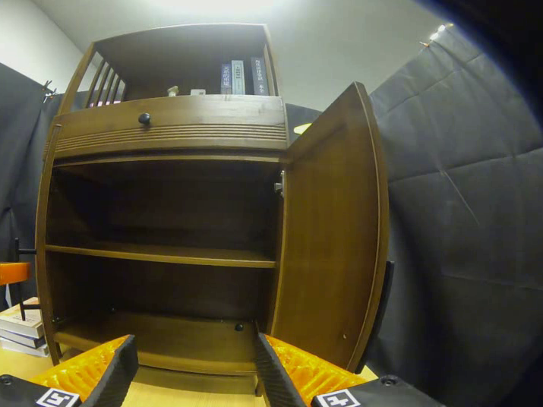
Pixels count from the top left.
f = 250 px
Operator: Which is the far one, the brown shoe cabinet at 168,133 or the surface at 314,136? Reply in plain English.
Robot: Comparing the brown shoe cabinet at 168,133 with the surface at 314,136, the object at greater depth is the brown shoe cabinet at 168,133.
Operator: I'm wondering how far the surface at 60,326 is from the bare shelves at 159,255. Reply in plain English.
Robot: Measured point to point, the bare shelves at 159,255 and the surface at 60,326 are 37cm apart.
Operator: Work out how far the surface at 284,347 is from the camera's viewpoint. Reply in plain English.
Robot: The distance between the camera and the surface at 284,347 comes out to 12cm.
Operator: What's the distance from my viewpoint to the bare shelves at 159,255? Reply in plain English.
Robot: The camera sees the bare shelves at 159,255 at a depth of 38cm.
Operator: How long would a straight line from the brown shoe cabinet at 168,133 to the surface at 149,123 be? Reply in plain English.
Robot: The distance of the brown shoe cabinet at 168,133 from the surface at 149,123 is about 5cm.
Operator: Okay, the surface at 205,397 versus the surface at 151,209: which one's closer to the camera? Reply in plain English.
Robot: In the comparison between the surface at 205,397 and the surface at 151,209, the closer to the camera is the surface at 205,397.
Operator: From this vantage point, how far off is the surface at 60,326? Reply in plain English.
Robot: The z-distance from the camera to the surface at 60,326 is 34cm.
